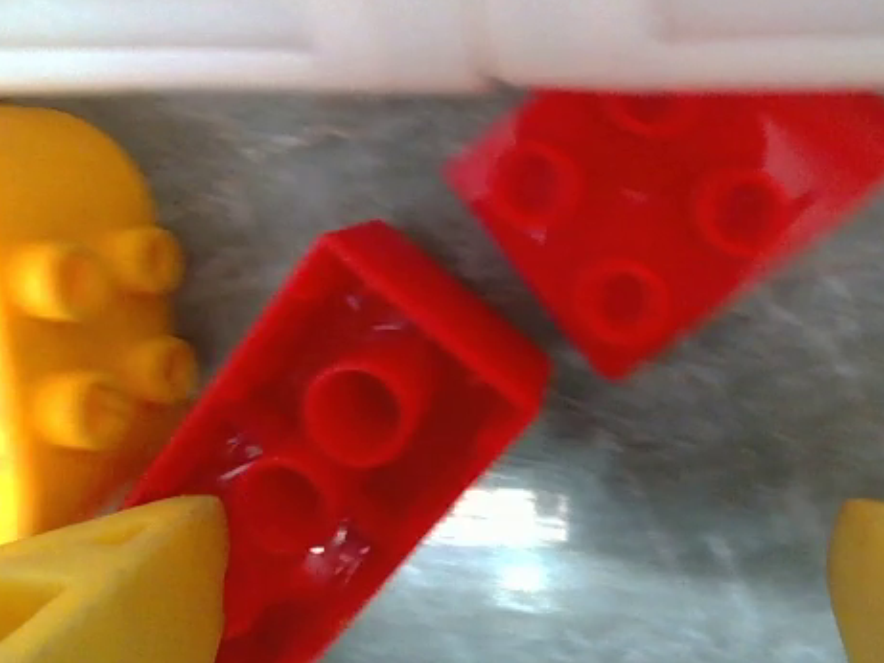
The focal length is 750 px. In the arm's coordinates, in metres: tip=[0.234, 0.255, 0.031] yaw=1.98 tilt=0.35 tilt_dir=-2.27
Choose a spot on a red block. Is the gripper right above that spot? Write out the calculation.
Red block: at (376, 389)
Where the gripper would land: (552, 478)
Gap right in the image ~ -0.019 m
Gap up in the image ~ 0.019 m
Image right, in the arm's axes = (cos(yaw), sin(yaw)) = (cos(1.98), sin(1.98)) = (-0.398, 0.917)
Image up, in the arm's axes = (-sin(yaw), cos(yaw)) = (-0.917, -0.398)
Move = gap right * image right + gap up * image up = -0.019 * (-0.398, 0.917) + 0.019 * (-0.917, -0.398) = (-0.010, -0.025) m
New position = tip + move = (0.234, 0.255) + (-0.010, -0.025) = (0.224, 0.230) m
Length of the move = sqrt((-0.010)**2 + (-0.025)**2) = 0.027 m
Lined up (within 0.02 m)? 0.027 >= 0.02, so no
